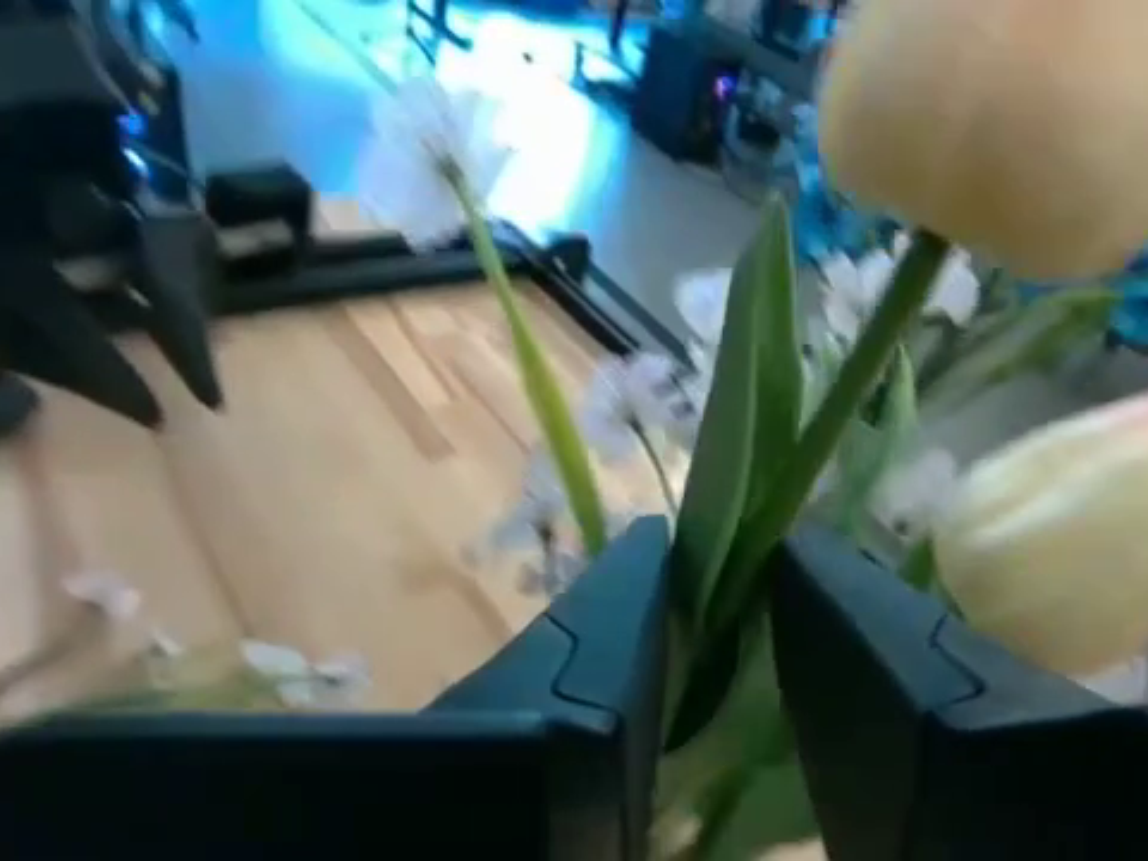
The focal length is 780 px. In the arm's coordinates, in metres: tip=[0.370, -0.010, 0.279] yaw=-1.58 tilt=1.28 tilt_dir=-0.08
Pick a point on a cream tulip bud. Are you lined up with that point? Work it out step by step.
Cream tulip bud: pixel (1034, 118)
Where the gripper would land if it went straight down: (734, 556)
Offset right in the image ≈ 0.012 m
Offset up in the image ≈ 0.003 m
Image right, in the arm's axes = (cos(yaw), sin(yaw)) = (cos(-1.58), sin(-1.58)) = (-0.009, -1.000)
Image up, in the arm's axes = (-sin(yaw), cos(yaw)) = (1.000, -0.009)
Move = offset right · image right + offset up · image up = 0.012 · (-0.009, -1.000) + 0.003 · (1.000, -0.009) = (0.003, -0.012) m
Target = tip + move = (0.370, -0.010) + (0.003, -0.012) = (0.373, -0.022) m
Distance to move = √(0.003² + (-0.012)²) = 0.012 m
Lined up (within 0.02 m)? 0.012 < 0.02, so yes
